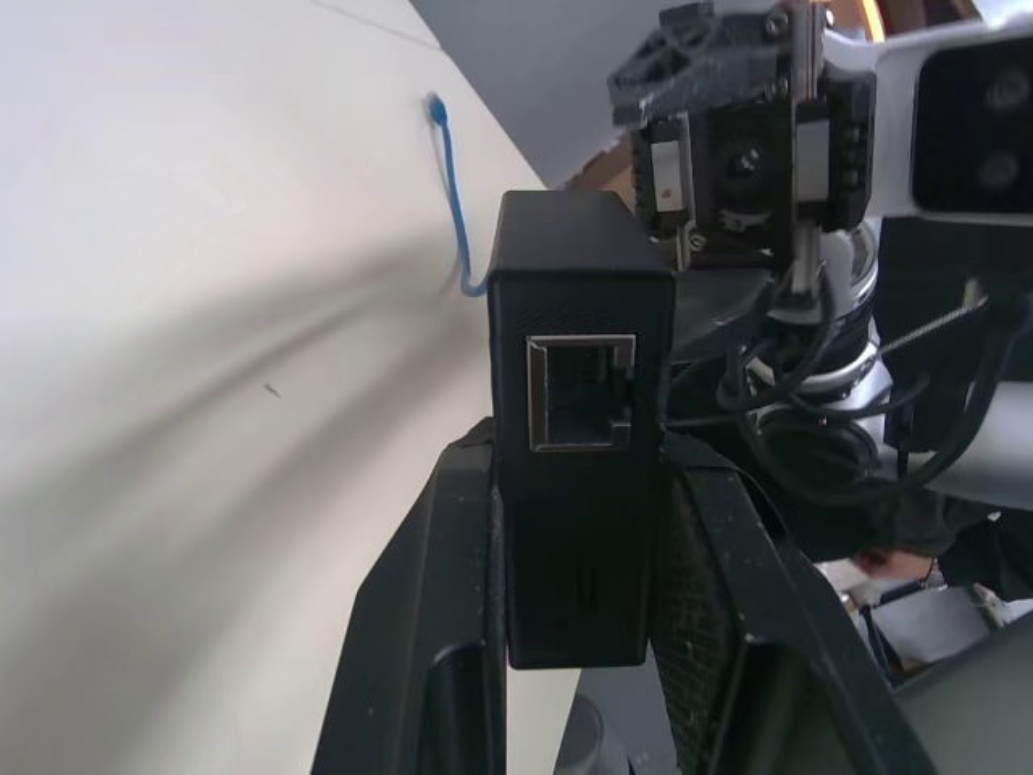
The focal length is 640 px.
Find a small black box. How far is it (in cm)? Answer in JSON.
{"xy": [578, 283], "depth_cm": 7.5}
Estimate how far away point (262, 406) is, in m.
0.215
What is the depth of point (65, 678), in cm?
13.4
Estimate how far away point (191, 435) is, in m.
0.188
